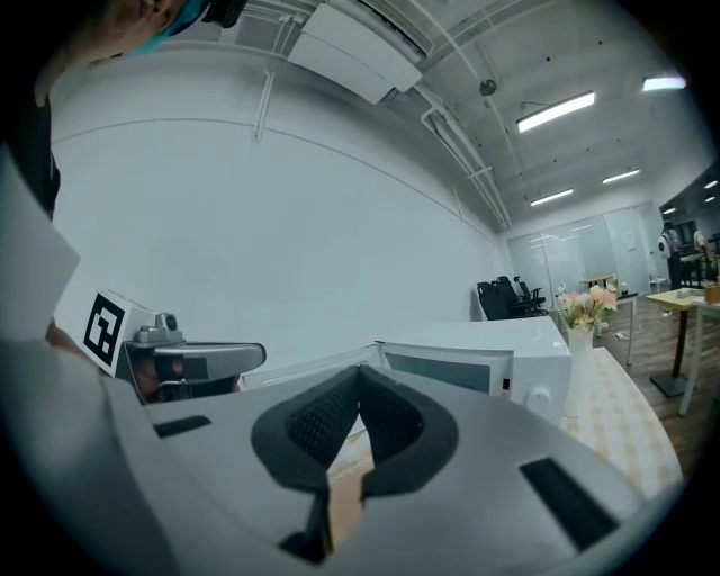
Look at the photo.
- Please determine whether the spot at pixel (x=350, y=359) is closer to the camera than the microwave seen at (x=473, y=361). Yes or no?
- no
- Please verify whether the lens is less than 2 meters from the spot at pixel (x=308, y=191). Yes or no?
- yes
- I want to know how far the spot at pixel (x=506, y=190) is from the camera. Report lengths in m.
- The camera is 3.279 meters from the spot at pixel (x=506, y=190).
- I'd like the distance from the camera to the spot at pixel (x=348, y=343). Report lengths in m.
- 0.798 meters from the camera.
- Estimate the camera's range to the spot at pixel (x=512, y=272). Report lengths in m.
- The camera is 3.762 meters from the spot at pixel (x=512, y=272).
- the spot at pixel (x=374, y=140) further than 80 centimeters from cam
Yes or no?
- yes
